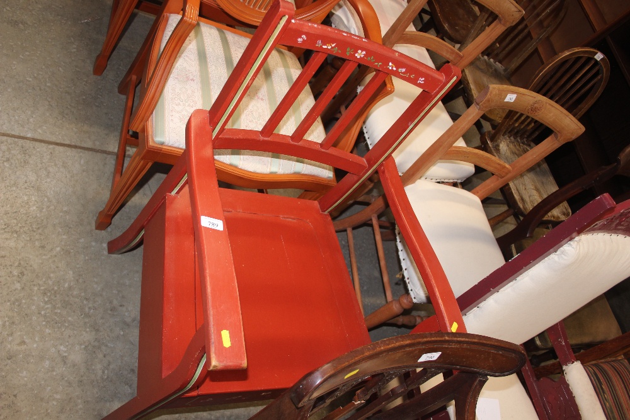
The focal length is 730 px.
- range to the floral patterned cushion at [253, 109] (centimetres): 180.6
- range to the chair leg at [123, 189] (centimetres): 183.5
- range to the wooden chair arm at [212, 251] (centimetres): 131.7
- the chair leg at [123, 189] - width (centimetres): 3.9
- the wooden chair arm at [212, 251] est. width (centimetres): 6.1
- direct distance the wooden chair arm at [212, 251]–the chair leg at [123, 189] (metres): 0.611
